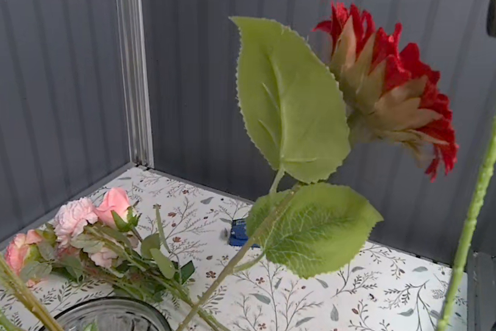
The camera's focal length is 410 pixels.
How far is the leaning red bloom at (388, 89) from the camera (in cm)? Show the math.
Actual size ~ 4.7 cm
Edge pixels: (347, 103), (439, 72)
Size in the image = sqrt((439 - 347)**2 + (103 - 72)**2) = 97 px
Distance from the camera = focal length * actual size / size in the image = 410 * 4.7 / 97 = 19.9 cm
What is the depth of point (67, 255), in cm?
60.0
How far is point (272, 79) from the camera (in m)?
0.219
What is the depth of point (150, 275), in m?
0.601
